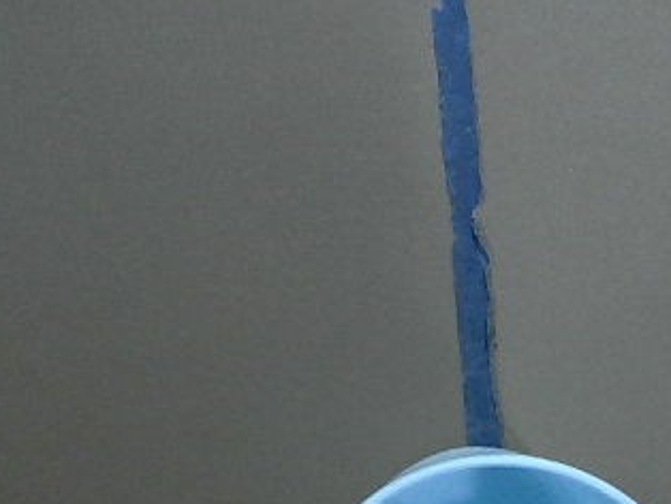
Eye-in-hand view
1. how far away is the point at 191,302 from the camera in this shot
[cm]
26.4 cm.
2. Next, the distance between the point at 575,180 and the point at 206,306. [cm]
10.3 cm.
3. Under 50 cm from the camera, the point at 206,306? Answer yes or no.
Yes.
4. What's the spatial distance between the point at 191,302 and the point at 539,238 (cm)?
9.3 cm.
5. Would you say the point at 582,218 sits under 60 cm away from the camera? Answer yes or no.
Yes.
